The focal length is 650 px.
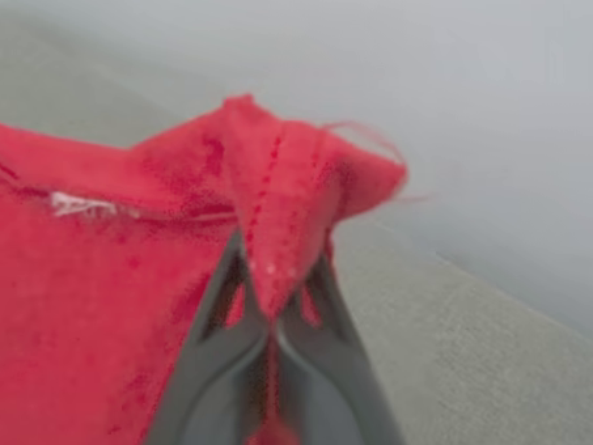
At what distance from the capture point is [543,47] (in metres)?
0.47

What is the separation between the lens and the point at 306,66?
1.976 ft

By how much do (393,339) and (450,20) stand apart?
0.26 m

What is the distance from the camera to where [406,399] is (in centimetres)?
34.5

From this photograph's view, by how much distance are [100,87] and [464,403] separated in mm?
381

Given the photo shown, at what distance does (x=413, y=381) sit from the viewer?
1.163 feet

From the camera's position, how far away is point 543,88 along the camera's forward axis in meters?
0.49

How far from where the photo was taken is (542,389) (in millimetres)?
366

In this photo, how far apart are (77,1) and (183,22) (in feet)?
0.57

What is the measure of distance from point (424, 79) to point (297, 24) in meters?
0.13

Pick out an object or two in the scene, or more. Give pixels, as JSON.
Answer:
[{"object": "garment", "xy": [283, 187]}]

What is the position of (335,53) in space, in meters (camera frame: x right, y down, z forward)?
(0.034, -0.153, 0.574)

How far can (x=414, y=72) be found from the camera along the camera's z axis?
0.54 m

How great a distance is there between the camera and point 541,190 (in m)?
0.54

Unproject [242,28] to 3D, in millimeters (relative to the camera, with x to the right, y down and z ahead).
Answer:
(-54, -190, 619)
